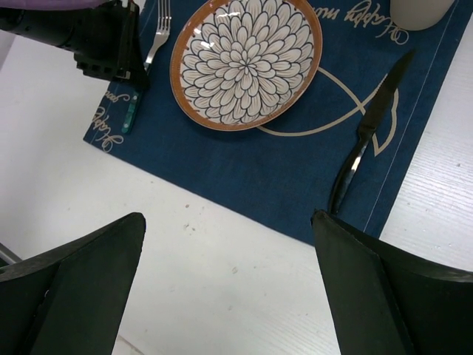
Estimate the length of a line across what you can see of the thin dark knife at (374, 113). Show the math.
True size ≈ 19.9 cm
Edge pixels: (328, 208), (403, 56)
Size in the image = sqrt((403 - 328)^2 + (208 - 56)^2) = 169 px
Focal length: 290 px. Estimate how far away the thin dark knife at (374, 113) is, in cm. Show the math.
Depth = focal length * true size / size in the image = 290 * 19.9 / 169 = 34.1 cm
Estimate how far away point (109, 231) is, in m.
0.111
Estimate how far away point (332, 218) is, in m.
0.126
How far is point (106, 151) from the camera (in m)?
0.465
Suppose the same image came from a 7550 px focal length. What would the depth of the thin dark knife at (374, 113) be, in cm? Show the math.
Depth = focal length * true size / size in the image = 7550 * 19.9 / 169 = 889.0 cm
